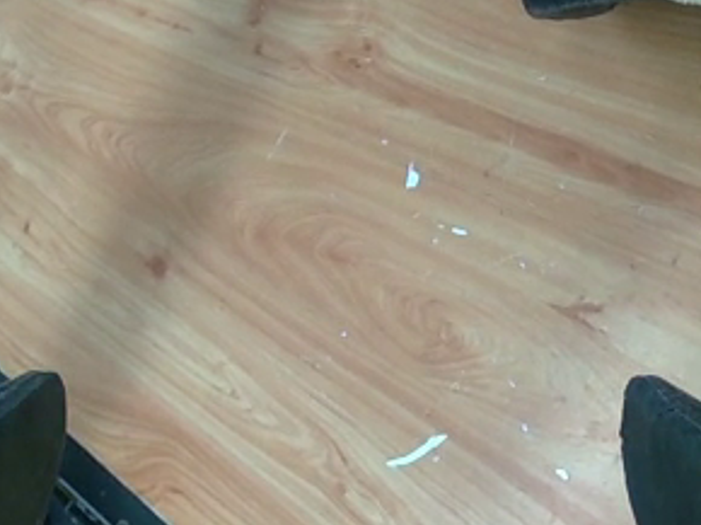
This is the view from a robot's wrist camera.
camera range to the spot at pixel column 175, row 42 ... 604 millimeters.
distance from camera to the spot at pixel column 649, row 136 ... 416 millimeters.
nearest to cam (the spot at pixel column 305, row 320|the spot at pixel column 83, row 274) ... The spot at pixel column 305, row 320.
further back: the spot at pixel column 615, row 107 or the spot at pixel column 20, row 281 ... The spot at pixel column 20, row 281.
Distance (the spot at pixel column 615, row 107, the spot at pixel column 305, row 320) ... 189 millimeters.
the spot at pixel column 90, row 35 distance to camera ... 653 millimeters.
